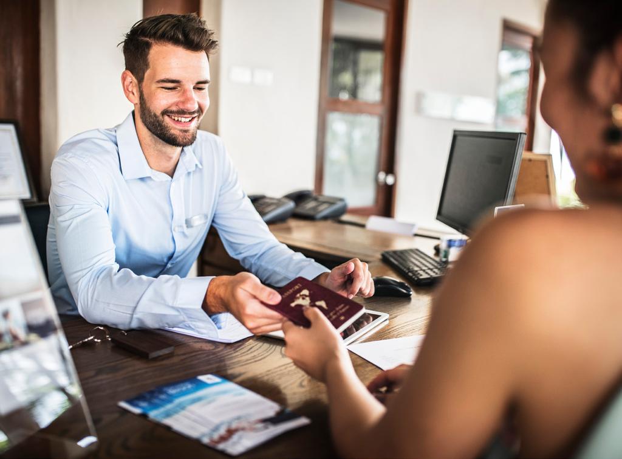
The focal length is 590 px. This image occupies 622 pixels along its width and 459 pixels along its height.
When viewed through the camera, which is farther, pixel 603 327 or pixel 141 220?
pixel 141 220

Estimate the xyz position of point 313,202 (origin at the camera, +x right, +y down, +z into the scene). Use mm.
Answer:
(12, -157, 3395)

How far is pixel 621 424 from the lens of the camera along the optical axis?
2.25 feet

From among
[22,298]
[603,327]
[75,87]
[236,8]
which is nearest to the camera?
[603,327]

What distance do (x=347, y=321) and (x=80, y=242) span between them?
782 mm

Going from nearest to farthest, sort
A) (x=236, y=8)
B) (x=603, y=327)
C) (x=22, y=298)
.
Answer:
(x=603, y=327), (x=22, y=298), (x=236, y=8)

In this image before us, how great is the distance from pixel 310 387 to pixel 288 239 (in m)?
1.55

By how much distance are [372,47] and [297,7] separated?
0.94 metres

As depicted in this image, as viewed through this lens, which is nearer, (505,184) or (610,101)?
(610,101)

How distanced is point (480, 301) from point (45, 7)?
2884 millimetres

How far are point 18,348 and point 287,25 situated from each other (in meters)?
3.27

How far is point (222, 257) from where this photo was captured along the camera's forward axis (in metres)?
2.89

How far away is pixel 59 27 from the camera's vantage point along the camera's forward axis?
2.81m

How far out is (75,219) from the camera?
1.58 metres

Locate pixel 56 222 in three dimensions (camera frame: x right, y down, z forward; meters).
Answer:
(-0.69, -0.02, 1.61)

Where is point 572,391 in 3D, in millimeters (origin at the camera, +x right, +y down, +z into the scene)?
(309, 192, 699)

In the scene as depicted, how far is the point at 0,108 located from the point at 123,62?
0.63 metres

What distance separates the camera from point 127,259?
6.24ft

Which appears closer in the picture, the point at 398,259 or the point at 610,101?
the point at 610,101

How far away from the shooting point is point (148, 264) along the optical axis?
1.93 m

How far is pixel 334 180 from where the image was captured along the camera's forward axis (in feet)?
14.7

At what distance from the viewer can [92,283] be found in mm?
1459

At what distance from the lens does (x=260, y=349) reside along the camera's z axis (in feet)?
4.26
